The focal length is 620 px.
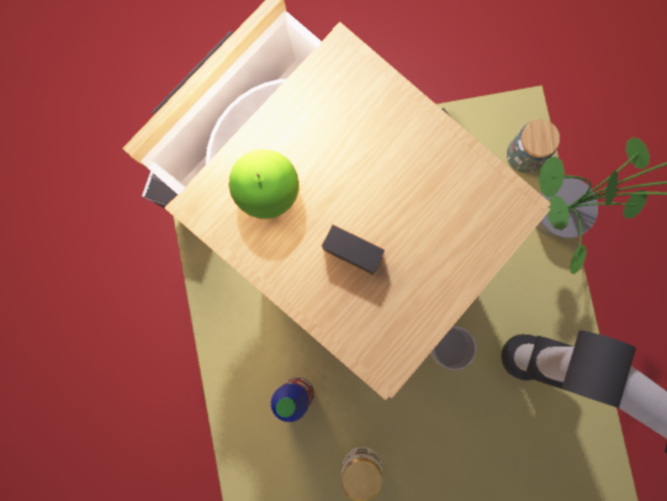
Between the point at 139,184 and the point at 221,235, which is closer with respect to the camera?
the point at 221,235

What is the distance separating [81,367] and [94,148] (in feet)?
2.082

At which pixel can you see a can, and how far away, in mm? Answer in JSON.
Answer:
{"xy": [361, 474], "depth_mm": 1091}

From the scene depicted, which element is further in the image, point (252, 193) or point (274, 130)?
point (274, 130)

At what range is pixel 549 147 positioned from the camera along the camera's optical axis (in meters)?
1.126

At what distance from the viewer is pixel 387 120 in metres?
0.651

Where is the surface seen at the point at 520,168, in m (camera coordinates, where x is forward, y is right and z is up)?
(1.219, 0.376, 0.165)

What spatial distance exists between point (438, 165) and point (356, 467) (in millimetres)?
652

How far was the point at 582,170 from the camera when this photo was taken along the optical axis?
1857 millimetres

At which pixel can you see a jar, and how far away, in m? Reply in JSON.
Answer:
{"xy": [533, 146], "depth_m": 1.127}

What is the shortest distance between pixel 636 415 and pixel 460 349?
19.18 inches

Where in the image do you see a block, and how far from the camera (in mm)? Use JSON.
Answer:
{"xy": [353, 249], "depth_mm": 601}

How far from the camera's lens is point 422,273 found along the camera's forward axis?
63.1 cm

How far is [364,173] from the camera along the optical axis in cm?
64.6

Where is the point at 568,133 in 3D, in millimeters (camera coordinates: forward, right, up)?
(1872, 731, 363)

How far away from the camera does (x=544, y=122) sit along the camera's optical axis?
113.1cm

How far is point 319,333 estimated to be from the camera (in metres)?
0.629

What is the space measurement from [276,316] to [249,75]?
1.968 feet

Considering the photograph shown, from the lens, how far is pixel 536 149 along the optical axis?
1126mm

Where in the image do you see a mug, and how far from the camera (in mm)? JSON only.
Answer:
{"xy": [455, 349], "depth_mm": 1211}

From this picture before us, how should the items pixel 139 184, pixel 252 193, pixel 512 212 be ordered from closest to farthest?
pixel 252 193 < pixel 512 212 < pixel 139 184
